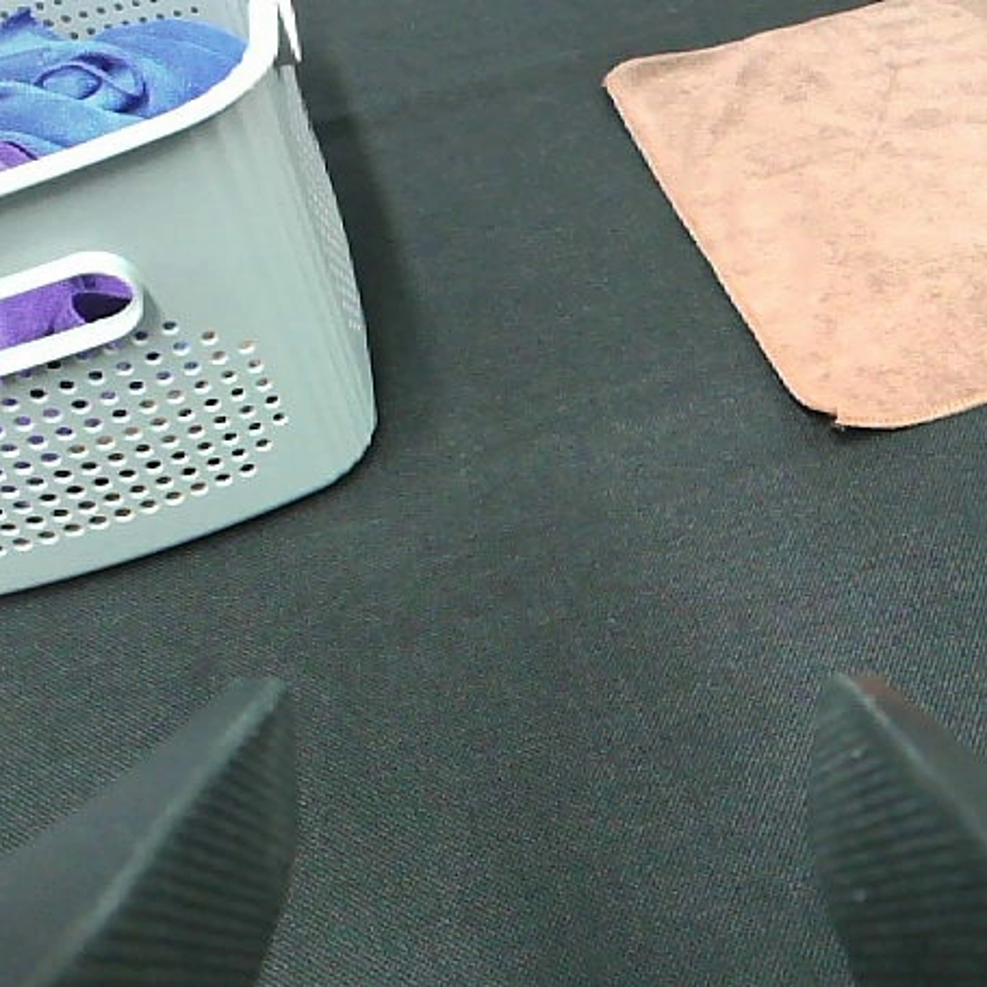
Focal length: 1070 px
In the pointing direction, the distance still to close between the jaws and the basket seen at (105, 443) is 27.5 cm.
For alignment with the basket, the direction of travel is left.
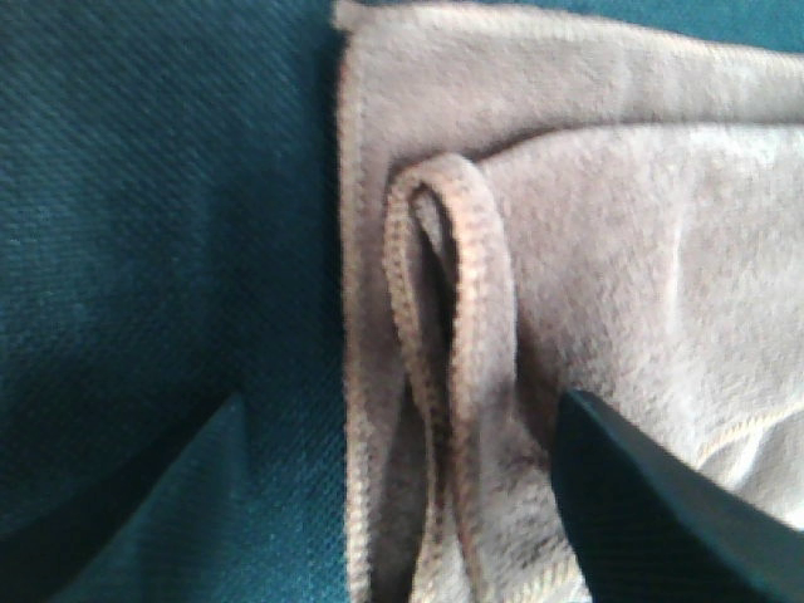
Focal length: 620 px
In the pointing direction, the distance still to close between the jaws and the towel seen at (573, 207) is 2.8 cm.
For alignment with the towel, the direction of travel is right.
